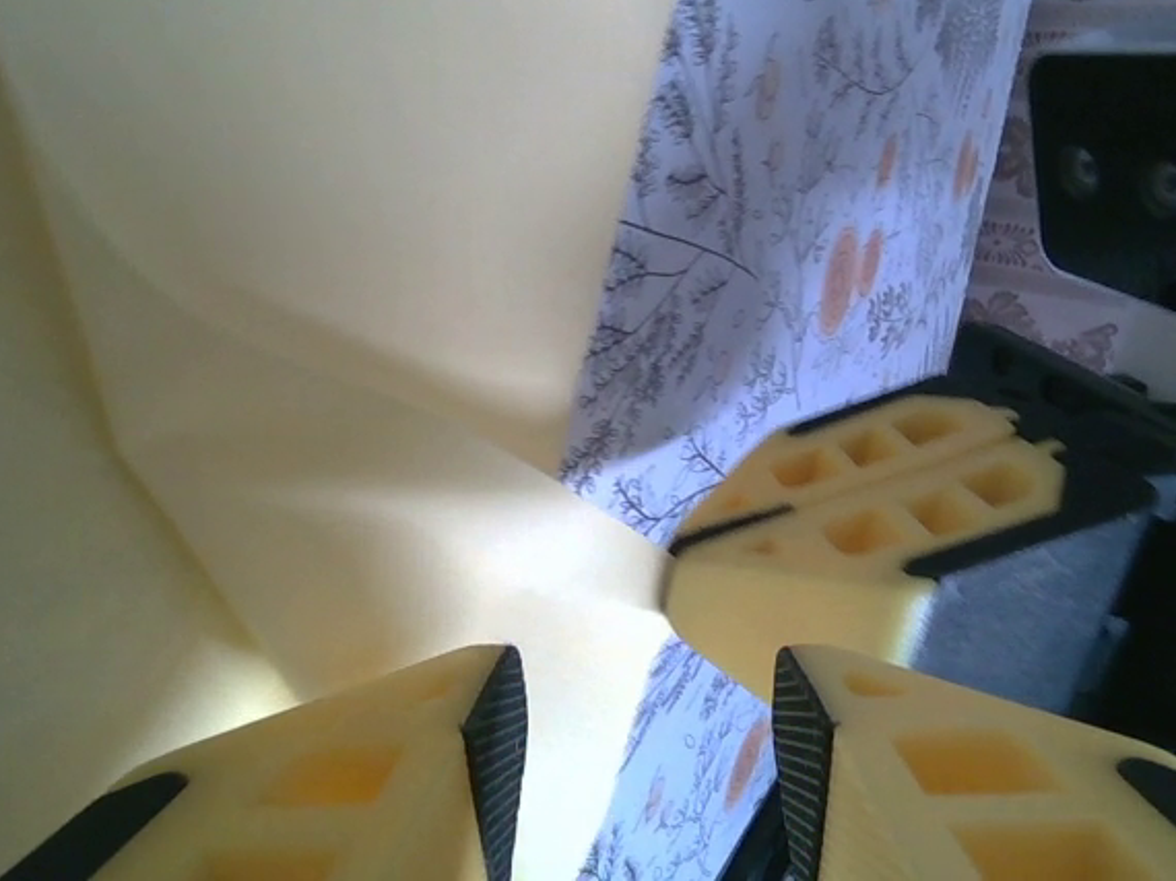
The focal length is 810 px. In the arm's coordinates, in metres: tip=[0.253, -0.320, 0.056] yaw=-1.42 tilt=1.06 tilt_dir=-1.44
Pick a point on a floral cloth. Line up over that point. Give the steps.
Floral cloth: at (803, 205)
Where the gripper would land: (401, 577)
Error right in the image ≈ 0.162 m
Error up in the image ≈ 0.015 m
Image right, in the arm's axes = (cos(yaw), sin(yaw)) = (cos(-1.42), sin(-1.42)) = (0.150, -0.989)
Image up, in the arm's axes = (-sin(yaw), cos(yaw)) = (0.989, 0.150)
Move = error right × image right + error up × image up = 0.162 × (0.150, -0.989) + 0.015 × (0.989, 0.150) = (0.039, -0.158) m
New position = tip + move = (0.253, -0.320) + (0.039, -0.158) = (0.292, -0.478) m
Distance to move = √(0.039² + (-0.158)²) = 0.163 m
Lined up to begin with (within 0.02 m)? 0.163 ≥ 0.02, so no
